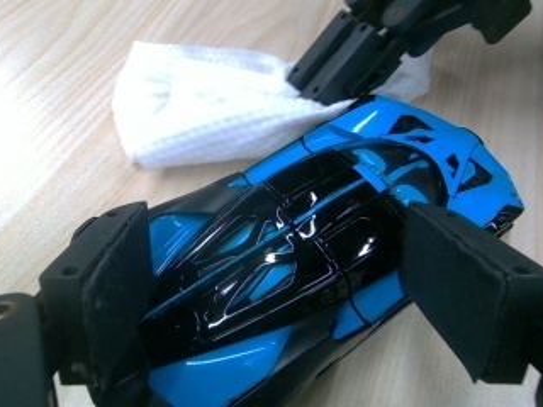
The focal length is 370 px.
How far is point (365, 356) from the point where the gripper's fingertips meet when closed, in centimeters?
4.8

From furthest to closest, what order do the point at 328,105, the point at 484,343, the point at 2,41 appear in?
the point at 2,41 → the point at 328,105 → the point at 484,343

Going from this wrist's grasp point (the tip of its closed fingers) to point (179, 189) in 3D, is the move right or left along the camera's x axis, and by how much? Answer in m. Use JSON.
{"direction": "left", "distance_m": 0.037}

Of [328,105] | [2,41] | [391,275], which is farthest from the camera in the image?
[2,41]

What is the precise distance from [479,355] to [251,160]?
10.7 cm

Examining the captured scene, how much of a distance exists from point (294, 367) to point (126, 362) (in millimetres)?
38

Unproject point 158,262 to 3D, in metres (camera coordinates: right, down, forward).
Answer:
(-0.028, 0.014, 0.088)

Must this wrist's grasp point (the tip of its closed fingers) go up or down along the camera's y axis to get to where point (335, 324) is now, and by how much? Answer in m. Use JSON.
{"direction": "down", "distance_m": 0.022}

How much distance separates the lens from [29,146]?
15.3cm

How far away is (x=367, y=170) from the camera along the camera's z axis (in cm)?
11.0

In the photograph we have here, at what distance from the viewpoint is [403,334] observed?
0.12m

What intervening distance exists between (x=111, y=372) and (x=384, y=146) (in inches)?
3.93

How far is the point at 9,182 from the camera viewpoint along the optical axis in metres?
0.14

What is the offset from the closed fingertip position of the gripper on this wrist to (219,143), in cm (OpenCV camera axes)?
(-2.0, -3.0, 2.3)

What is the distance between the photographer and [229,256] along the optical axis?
9.4 cm

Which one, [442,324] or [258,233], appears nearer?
[442,324]

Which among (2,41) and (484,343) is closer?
(484,343)

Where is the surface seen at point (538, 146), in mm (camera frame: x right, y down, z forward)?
(114, -24, 167)

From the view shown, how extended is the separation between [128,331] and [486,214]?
0.319ft

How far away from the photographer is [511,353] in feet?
0.21

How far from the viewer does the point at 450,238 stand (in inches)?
2.85

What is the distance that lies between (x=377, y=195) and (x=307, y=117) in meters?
0.05

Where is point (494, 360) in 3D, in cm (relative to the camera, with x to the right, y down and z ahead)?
(3.7, 2.6, 6.5)

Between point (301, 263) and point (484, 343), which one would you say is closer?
point (484, 343)

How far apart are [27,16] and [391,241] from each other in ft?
0.79

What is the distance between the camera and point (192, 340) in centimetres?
8.0

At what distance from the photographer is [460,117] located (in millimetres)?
174
